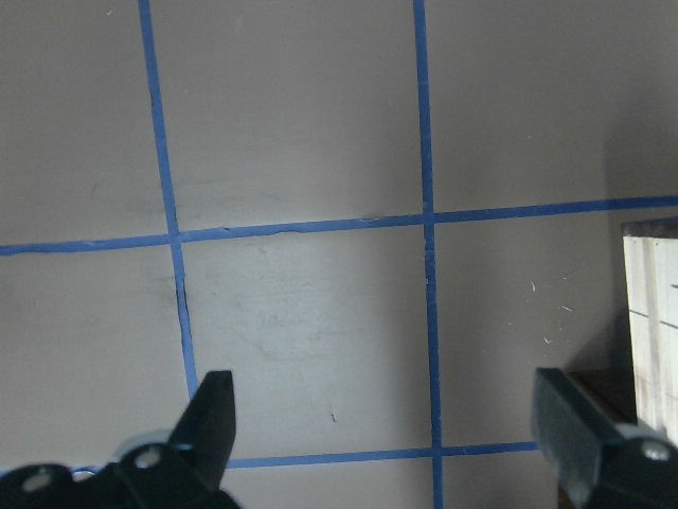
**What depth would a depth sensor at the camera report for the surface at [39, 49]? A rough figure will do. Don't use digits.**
forty-five centimetres

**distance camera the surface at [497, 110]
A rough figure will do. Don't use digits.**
forty-four centimetres

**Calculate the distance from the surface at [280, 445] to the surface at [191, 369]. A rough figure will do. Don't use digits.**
twelve centimetres

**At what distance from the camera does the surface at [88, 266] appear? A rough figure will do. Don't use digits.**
forty-eight centimetres

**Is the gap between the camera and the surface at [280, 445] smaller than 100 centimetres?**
yes

